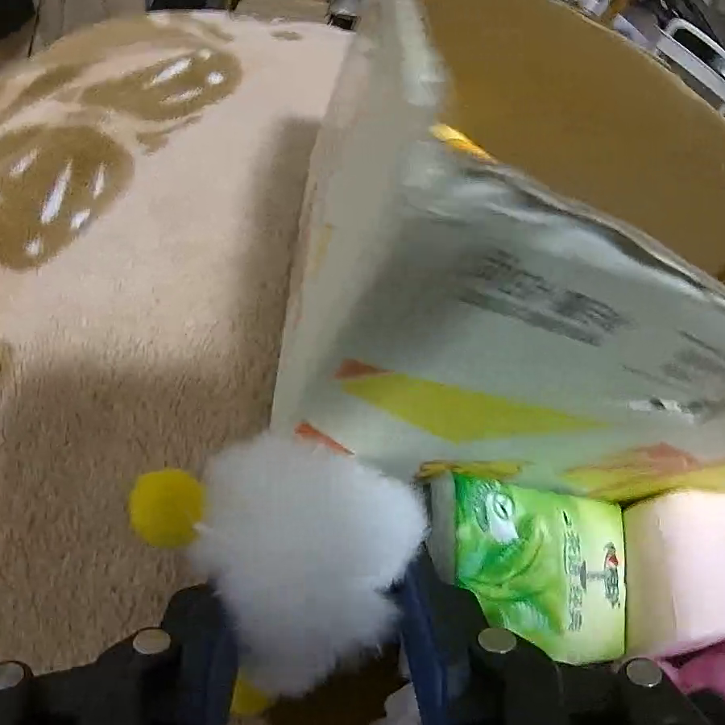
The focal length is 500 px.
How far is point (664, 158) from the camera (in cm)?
16.1
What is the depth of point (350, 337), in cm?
7.4
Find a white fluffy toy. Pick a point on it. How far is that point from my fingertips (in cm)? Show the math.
Where the fingertips would meet: at (322, 549), depth ≈ 13.1 cm
White fluffy toy: at (300, 535), depth ≈ 9.7 cm
Ahead = object depth - fingertip depth = 9.7 - 13.1 = -3.4 cm
Right of the fingertips ≈ -0.4 cm
Down from the fingertips ≈ -1.2 cm
Straight-line distance = √(ahead² + right² + down²) = √((-3.4)² + (-0.4)² + (-1.2)²) = 3.6 cm
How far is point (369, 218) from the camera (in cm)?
6.1
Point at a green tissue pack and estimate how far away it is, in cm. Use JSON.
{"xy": [542, 561], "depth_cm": 12.0}
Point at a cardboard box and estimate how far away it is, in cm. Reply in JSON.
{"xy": [556, 277], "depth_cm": 5.4}
